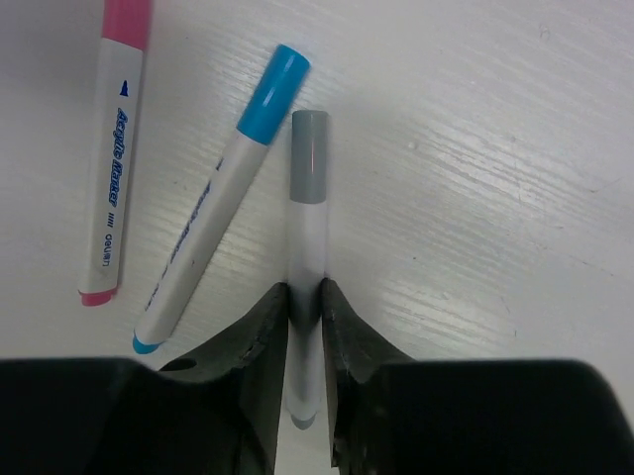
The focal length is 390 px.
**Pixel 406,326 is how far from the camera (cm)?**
15.3 centimetres.

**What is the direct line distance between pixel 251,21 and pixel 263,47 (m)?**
0.008 metres.

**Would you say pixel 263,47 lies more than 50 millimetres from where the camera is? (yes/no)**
Yes.

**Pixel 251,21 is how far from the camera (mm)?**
124 millimetres.

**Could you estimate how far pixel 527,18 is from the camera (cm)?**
12.5 centimetres.

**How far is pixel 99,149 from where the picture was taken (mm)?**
129 millimetres.

